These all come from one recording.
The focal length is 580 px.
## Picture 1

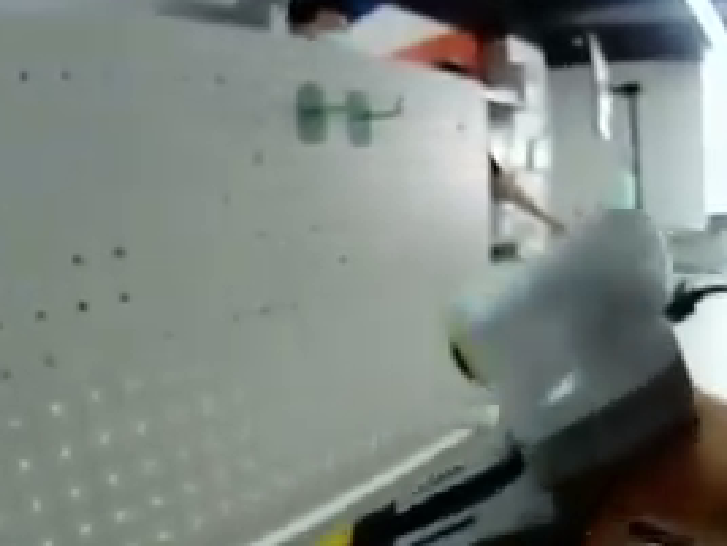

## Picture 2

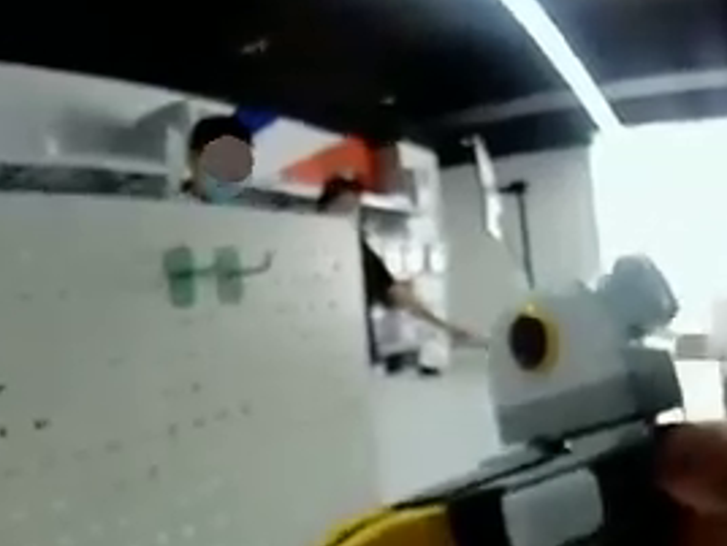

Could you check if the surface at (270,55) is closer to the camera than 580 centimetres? yes
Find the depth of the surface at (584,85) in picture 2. 406.5 centimetres from the camera.
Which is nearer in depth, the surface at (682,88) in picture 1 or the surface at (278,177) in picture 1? Should be the surface at (278,177) in picture 1.
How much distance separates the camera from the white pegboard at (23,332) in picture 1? 26.3 centimetres from the camera.
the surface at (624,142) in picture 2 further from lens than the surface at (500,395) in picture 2 yes
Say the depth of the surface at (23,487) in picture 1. 25.9 centimetres.
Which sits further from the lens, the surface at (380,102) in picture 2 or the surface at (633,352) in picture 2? I'd go with the surface at (380,102) in picture 2.
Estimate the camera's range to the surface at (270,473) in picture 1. About 39.4 centimetres from the camera.
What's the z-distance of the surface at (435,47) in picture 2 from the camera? Looks like 400.0 centimetres.
